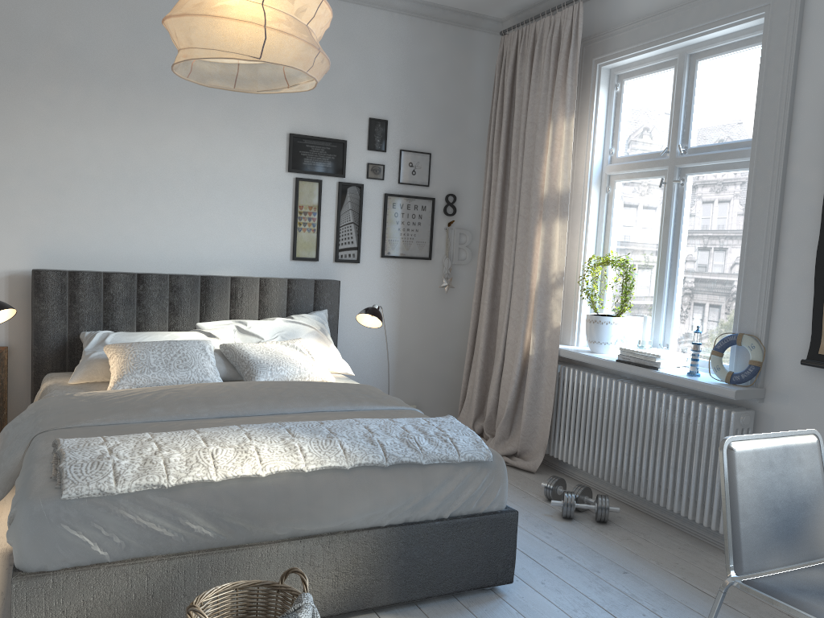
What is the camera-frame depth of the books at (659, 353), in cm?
357.0
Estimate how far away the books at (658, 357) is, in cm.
357.6
